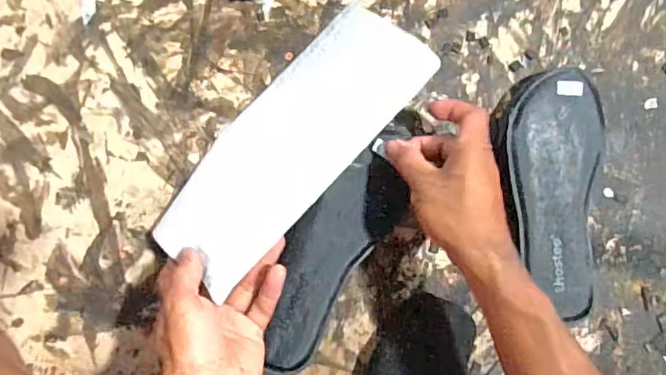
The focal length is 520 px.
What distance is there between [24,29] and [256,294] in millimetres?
332

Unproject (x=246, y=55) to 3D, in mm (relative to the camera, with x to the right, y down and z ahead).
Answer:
(-84, -131, 506)

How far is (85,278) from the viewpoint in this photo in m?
0.50

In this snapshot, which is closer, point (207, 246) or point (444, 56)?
point (207, 246)

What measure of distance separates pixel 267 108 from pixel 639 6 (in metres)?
0.41

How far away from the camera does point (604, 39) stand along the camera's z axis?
527mm

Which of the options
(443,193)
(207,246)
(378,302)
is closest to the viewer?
(443,193)

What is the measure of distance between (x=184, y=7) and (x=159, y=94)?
88 millimetres

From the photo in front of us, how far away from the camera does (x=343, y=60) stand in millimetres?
491

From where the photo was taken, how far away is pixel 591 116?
0.49 m

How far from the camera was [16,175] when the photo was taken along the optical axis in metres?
0.50

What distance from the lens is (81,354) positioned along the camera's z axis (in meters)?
0.50

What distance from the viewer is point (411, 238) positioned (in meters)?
0.52

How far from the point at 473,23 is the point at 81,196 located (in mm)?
417

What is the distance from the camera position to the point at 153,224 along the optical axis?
49.9 cm

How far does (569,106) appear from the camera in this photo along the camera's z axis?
49.0 cm

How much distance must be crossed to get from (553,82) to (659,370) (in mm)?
314

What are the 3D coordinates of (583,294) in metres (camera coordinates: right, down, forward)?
(0.231, 0.097, 0.482)

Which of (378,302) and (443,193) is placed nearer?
(443,193)

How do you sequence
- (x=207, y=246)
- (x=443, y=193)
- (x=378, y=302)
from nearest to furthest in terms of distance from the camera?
(x=443, y=193) → (x=207, y=246) → (x=378, y=302)

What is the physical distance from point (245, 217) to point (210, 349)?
0.12m

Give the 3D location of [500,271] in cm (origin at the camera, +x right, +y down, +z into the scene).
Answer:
(11.6, 5.7, 36.4)
